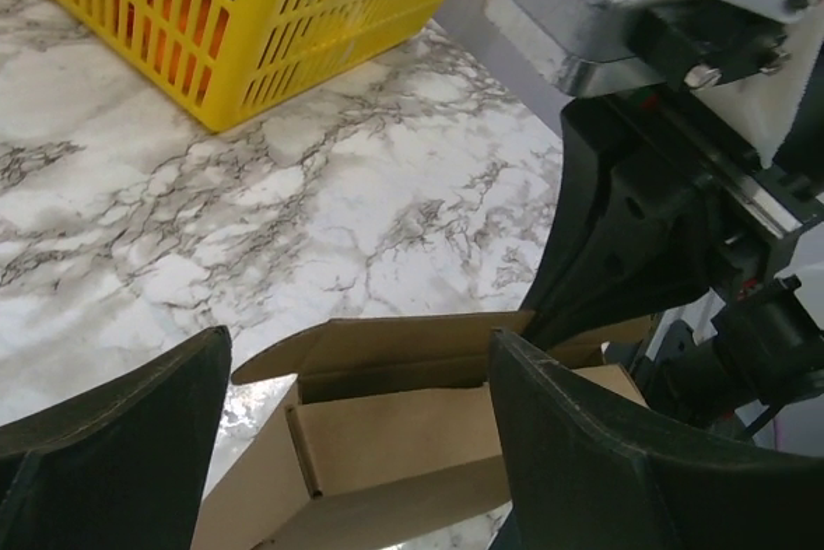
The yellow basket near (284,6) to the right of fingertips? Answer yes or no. No
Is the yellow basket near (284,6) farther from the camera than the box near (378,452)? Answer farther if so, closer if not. Farther
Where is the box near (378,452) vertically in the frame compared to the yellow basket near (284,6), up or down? Down
